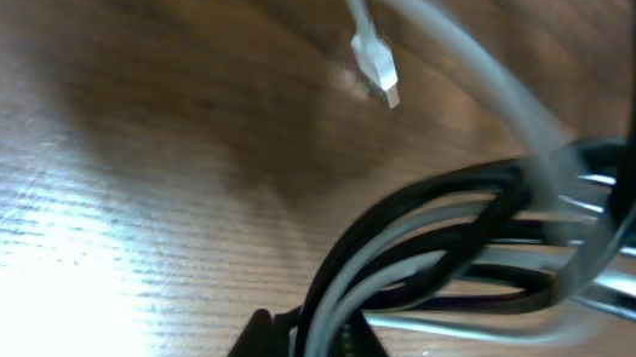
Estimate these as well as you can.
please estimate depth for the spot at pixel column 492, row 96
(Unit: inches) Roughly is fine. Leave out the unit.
7

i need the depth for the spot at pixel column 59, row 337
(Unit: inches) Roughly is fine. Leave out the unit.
5

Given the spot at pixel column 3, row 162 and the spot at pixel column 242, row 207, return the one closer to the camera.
spot at pixel column 3, row 162

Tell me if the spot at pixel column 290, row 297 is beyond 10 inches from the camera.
Nope

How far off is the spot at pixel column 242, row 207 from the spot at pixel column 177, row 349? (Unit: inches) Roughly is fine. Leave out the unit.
2

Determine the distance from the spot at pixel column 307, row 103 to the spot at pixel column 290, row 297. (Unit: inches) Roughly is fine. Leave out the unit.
3

